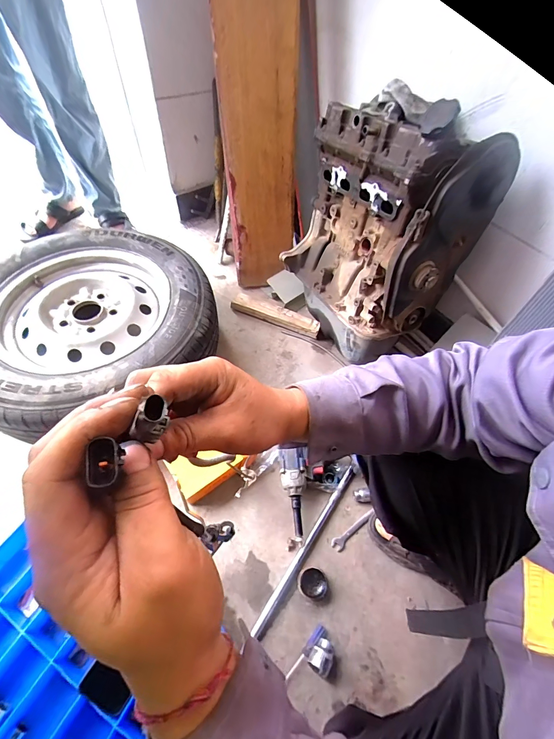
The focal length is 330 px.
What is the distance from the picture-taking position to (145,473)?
16.0 centimetres

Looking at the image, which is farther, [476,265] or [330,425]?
[476,265]

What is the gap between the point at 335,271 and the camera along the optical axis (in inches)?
33.91

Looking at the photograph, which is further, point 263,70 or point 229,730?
point 263,70

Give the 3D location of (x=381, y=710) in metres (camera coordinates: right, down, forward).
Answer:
(0.182, 0.595, 0.581)

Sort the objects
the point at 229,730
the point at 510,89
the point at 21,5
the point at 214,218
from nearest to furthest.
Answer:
the point at 229,730, the point at 510,89, the point at 21,5, the point at 214,218

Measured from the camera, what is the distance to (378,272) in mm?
714

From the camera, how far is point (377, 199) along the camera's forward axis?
27.01 inches

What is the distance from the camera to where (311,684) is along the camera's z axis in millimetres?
587

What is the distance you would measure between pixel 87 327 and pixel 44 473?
797mm

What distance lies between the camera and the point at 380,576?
68.6 cm

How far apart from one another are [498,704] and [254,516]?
49.0 cm

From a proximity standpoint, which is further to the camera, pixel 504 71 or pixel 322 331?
pixel 322 331

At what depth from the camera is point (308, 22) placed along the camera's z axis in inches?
33.66

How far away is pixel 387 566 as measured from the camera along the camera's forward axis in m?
0.696

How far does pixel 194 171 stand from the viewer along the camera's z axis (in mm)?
1236

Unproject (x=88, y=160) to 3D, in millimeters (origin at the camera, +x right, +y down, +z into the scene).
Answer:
(-582, -645, 1029)

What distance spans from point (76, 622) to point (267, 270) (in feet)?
3.454

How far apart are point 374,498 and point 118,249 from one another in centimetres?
88.8

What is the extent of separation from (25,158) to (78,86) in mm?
352

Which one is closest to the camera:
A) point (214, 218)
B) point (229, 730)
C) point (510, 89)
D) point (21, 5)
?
point (229, 730)

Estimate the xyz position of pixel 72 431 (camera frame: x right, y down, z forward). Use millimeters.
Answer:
(-86, 26, 139)

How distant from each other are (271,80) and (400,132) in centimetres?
40.6
